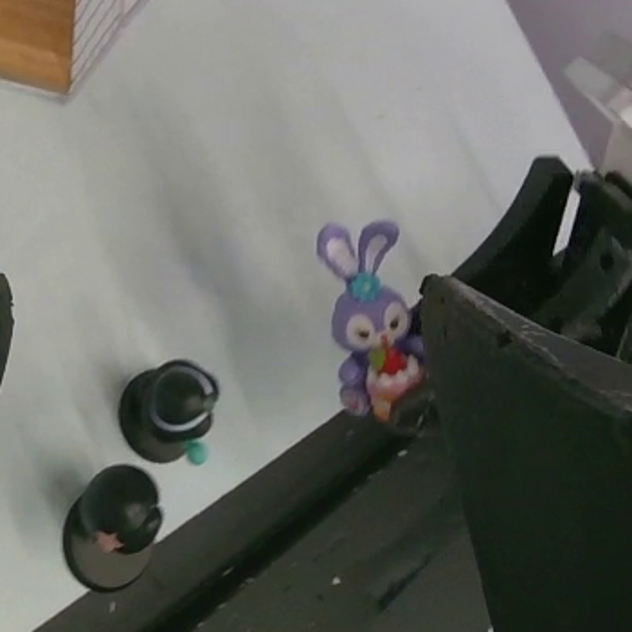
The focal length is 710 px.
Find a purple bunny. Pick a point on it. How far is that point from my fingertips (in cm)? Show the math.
Where the fingertips would meet: pixel (211, 296), depth ~ 14.9 cm
Purple bunny: pixel (371, 325), depth ~ 31.4 cm
Forward = object depth - fingertip depth = 31.4 - 14.9 = 16.5 cm
Right of the fingertips ~ 6.9 cm
Down from the fingertips ~ 3.2 cm
Distance = sqrt(forward**2 + right**2 + down**2) = sqrt(16.5**2 + 6.9**2 + 3.2**2) = 18.2 cm
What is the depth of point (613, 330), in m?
0.260
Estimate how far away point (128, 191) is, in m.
0.395
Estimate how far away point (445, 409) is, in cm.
13.3
